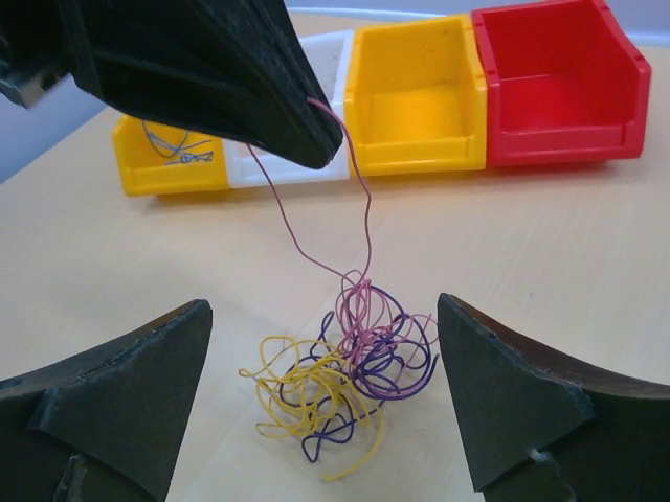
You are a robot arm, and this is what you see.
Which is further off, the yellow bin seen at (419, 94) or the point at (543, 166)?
the yellow bin seen at (419, 94)
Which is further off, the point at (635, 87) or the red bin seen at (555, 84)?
the red bin seen at (555, 84)
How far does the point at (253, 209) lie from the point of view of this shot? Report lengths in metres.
0.416 metres
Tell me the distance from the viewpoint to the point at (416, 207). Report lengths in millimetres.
377 millimetres
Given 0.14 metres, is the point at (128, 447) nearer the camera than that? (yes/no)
yes
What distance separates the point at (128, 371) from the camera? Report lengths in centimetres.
9.0 centimetres
